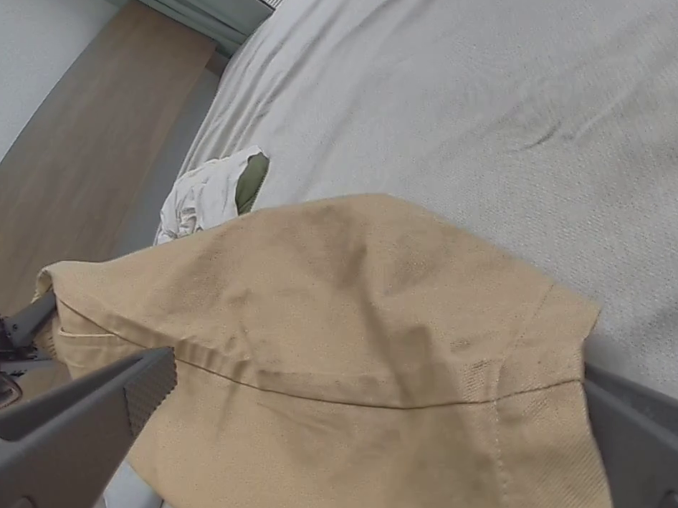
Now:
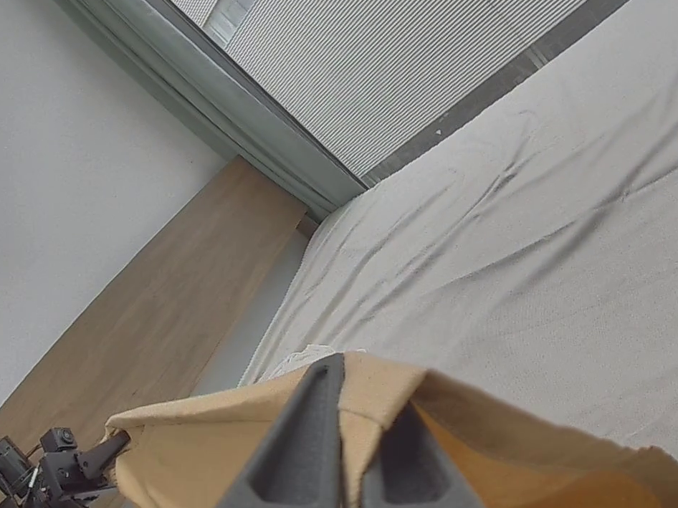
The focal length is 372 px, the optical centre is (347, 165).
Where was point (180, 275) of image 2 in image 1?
[80, 131]
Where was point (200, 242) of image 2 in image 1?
[98, 93]
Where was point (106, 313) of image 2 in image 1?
[7, 187]
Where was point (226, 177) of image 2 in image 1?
[119, 23]
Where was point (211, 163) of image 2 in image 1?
[102, 12]
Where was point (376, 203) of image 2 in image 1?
[282, 12]
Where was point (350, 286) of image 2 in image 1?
[251, 94]
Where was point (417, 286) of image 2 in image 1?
[310, 62]
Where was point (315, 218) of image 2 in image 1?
[226, 52]
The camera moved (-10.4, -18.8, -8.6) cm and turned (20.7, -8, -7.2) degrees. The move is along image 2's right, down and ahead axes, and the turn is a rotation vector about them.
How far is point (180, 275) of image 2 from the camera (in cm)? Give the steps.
Same point in image 1: (80, 131)
Lens distortion: too large to triangulate
Estimated depth ≈ 112.8 cm
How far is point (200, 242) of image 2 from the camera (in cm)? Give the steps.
Same point in image 1: (98, 93)
Lens distortion: too large to triangulate
Estimated depth ≈ 124.1 cm
